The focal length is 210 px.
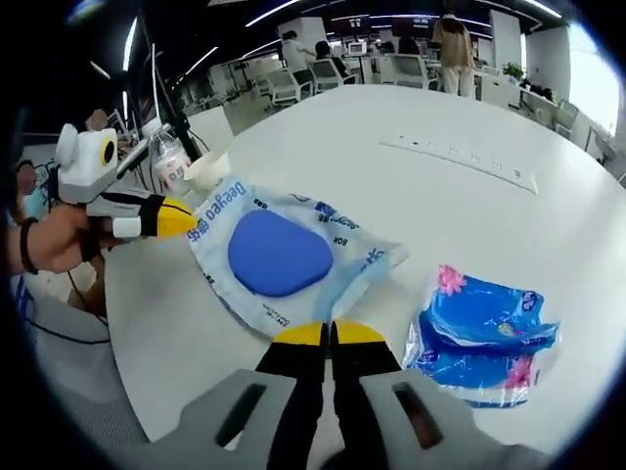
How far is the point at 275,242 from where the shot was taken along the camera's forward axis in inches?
7.23

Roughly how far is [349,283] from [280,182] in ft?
0.720

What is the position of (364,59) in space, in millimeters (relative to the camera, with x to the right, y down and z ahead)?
(717, -2925, 2663)

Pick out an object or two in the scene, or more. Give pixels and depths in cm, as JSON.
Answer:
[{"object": "blue-printed plastic pack", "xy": [279, 255], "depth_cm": 17.5}, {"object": "white table", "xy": [469, 206], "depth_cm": 20.3}]

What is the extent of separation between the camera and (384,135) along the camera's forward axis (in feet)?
1.172

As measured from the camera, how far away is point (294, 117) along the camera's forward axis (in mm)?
541

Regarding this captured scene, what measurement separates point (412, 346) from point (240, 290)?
5.63 inches

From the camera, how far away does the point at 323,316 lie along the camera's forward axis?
5.05 inches

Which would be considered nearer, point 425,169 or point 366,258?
point 366,258

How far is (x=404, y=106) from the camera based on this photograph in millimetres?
480

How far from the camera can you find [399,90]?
63.8cm

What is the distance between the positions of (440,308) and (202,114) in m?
2.098

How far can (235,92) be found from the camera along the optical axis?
426.0 centimetres

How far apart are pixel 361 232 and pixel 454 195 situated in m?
0.154

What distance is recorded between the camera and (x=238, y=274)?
0.171 meters

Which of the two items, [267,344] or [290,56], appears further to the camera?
[290,56]

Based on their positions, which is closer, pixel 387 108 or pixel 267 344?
pixel 267 344

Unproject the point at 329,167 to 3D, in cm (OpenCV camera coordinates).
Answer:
(0.9, -9.1, 30.6)
